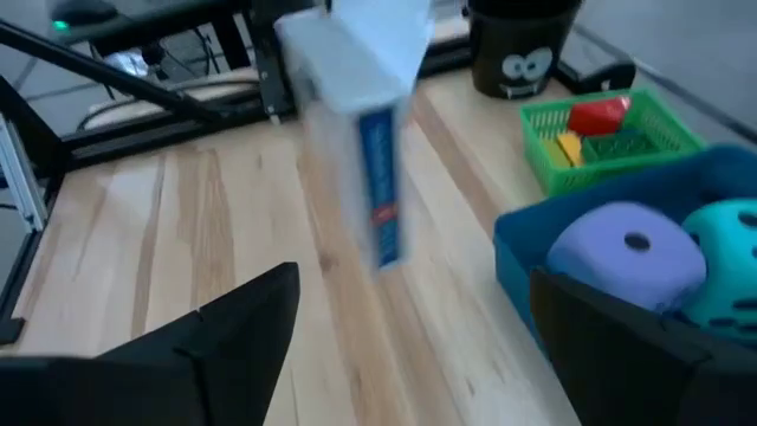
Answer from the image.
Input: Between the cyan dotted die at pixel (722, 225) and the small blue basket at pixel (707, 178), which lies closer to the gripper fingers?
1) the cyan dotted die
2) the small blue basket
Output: 1
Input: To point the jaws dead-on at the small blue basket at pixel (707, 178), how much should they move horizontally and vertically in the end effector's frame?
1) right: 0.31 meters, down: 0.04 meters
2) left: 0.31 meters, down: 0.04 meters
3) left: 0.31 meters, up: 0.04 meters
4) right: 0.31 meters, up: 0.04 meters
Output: 1
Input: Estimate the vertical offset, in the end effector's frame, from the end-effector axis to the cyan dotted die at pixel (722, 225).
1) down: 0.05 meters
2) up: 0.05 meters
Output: 1
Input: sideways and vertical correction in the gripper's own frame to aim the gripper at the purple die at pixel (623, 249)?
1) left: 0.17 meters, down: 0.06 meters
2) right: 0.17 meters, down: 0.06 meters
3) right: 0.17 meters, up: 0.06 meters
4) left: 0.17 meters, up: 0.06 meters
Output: 2
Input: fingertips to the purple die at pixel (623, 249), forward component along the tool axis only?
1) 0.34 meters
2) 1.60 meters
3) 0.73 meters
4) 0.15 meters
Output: 4
